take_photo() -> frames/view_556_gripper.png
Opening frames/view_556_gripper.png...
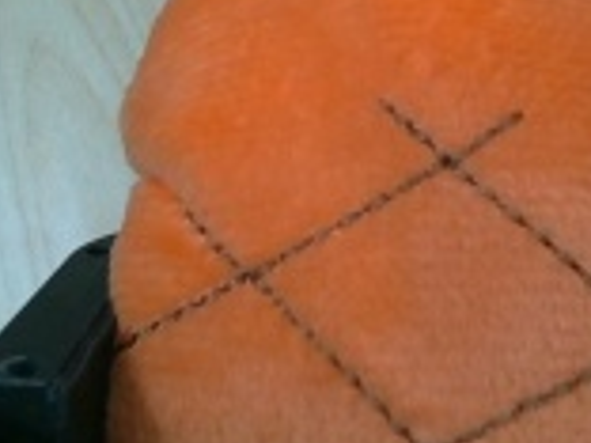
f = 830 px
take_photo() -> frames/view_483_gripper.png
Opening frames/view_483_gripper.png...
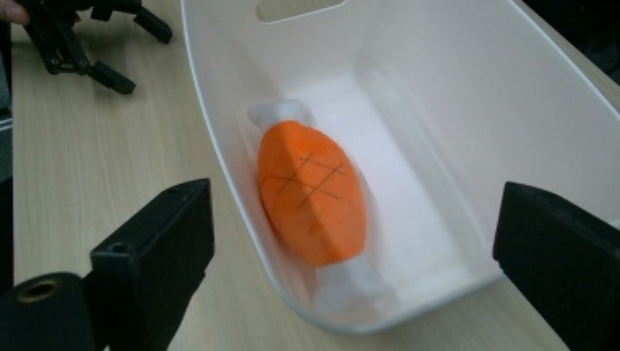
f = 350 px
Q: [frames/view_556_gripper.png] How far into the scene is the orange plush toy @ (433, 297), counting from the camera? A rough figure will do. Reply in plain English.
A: Judging by eye, the orange plush toy @ (433, 297) is 68 mm from the camera.
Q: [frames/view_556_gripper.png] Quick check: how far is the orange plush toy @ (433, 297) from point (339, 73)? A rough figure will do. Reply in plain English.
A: The direct distance between the orange plush toy @ (433, 297) and point (339, 73) works out to 22 mm.
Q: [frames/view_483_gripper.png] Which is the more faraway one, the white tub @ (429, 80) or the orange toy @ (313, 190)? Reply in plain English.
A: Of the white tub @ (429, 80) and the orange toy @ (313, 190), the camera is farther from the white tub.
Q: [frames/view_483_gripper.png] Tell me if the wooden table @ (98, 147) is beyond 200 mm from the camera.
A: yes
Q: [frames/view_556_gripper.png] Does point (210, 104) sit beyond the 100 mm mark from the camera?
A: no
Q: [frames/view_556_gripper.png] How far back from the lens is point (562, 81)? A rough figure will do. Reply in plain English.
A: The estimated depth of point (562, 81) from the camera is 70 mm.
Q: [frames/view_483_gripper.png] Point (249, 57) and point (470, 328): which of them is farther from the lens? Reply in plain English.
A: Ranking point (249, 57) and point (470, 328) by depth, the farther comes out as point (249, 57).
